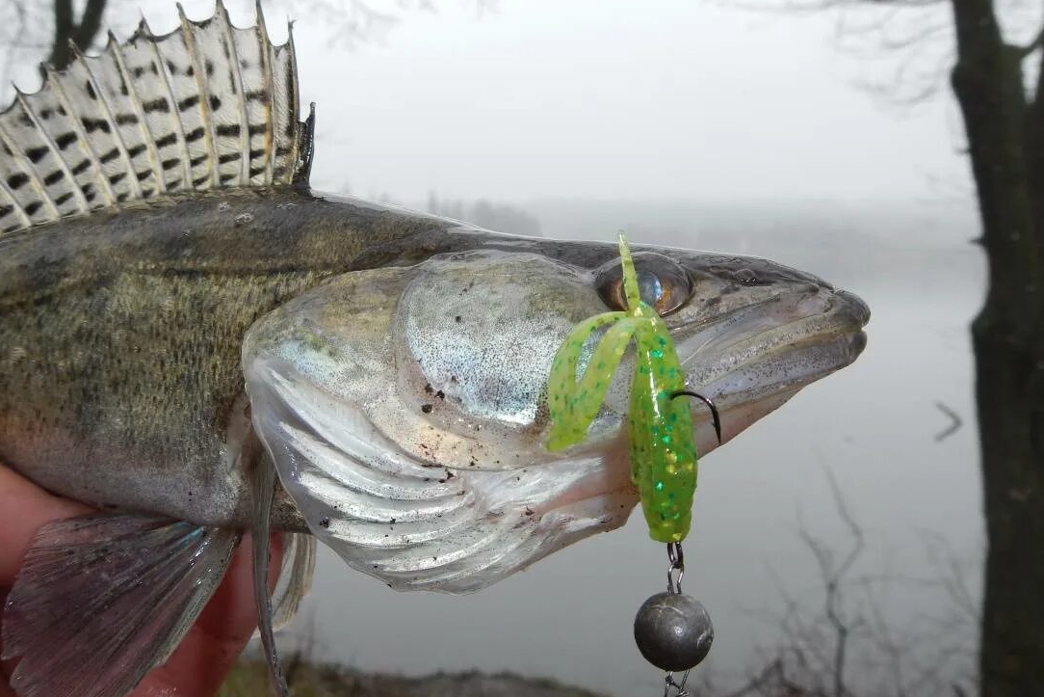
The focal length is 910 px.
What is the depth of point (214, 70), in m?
0.20
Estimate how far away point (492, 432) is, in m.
0.14
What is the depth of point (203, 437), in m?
0.17
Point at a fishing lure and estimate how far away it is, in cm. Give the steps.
Location: (650, 462)
Opposite edges: (618, 236), (685, 694)
Span in pixels = √((685 - 618)² + (694 - 236)²) = 463 px
Real span ≈ 6.7 cm
Depth = focal length · real span / span in pixels = 910 · 6.7 / 463 = 13.2 cm
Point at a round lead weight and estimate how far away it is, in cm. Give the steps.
Location: (673, 631)
Opposite edges: (645, 602), (702, 660)
Span in pixels = √((702 - 645)² + (660 - 602)²) = 81 px
Real span ≈ 1.2 cm
Depth = focal length · real span / span in pixels = 910 · 1.2 / 81 = 13.5 cm
